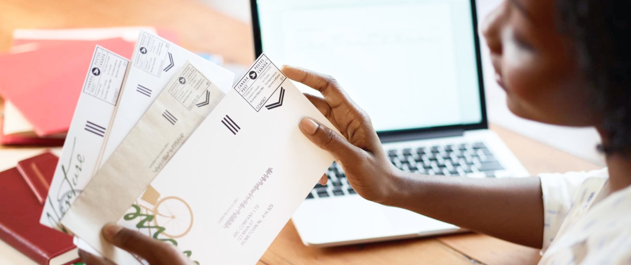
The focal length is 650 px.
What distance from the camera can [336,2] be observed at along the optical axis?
1021 mm

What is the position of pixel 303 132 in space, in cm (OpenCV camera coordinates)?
(-1, 0, 68)

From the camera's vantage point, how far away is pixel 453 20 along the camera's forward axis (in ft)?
3.38

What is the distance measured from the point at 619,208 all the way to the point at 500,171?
0.42m

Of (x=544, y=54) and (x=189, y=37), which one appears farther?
(x=189, y=37)

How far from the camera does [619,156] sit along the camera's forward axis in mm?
573

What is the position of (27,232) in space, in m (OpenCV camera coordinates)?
(-0.33, 0.11, 0.76)

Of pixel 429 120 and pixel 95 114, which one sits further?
pixel 429 120

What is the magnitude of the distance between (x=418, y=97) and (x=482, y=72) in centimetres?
12

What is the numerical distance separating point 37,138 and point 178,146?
0.48 metres

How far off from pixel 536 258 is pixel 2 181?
685mm

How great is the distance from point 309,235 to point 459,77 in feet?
1.28

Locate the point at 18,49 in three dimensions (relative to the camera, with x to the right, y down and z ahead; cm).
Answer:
(-56, -16, 126)

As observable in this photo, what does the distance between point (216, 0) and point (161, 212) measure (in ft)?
4.76

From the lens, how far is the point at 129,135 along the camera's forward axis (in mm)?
609

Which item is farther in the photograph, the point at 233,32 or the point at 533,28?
the point at 233,32

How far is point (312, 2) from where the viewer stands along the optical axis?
101 cm

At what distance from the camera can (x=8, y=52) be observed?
125 centimetres

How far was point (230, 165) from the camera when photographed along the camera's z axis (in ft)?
2.12

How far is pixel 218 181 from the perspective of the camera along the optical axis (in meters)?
0.64

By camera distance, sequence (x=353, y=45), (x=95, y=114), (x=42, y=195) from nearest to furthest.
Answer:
1. (x=95, y=114)
2. (x=42, y=195)
3. (x=353, y=45)

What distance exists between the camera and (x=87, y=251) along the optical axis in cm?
62

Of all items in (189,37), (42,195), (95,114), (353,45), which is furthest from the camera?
(189,37)
